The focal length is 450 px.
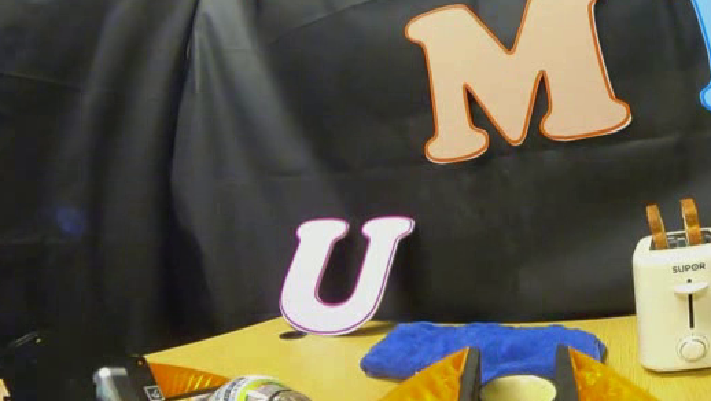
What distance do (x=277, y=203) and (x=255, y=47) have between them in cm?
47.2

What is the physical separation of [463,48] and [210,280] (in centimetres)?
93.5

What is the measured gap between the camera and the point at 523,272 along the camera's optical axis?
737 mm

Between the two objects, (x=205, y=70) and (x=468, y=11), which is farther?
(x=205, y=70)

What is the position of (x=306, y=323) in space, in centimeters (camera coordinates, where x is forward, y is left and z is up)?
(87.7, 11.4, -28.0)

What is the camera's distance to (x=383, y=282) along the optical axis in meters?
0.849

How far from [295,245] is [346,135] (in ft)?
0.988

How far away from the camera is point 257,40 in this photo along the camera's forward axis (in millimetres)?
1109

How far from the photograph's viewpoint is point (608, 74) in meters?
0.604

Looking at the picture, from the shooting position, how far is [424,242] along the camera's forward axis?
2.747 feet

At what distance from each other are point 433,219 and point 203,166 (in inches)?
26.36

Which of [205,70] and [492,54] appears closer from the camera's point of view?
[492,54]

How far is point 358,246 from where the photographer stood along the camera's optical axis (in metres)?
0.913

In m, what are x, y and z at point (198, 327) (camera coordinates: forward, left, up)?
(1.182, 0.483, -0.406)

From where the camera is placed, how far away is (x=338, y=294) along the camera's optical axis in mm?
932

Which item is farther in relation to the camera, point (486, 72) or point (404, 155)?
point (404, 155)

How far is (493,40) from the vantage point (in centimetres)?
71.9

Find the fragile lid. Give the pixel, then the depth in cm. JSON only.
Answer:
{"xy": [516, 397], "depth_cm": 11.8}
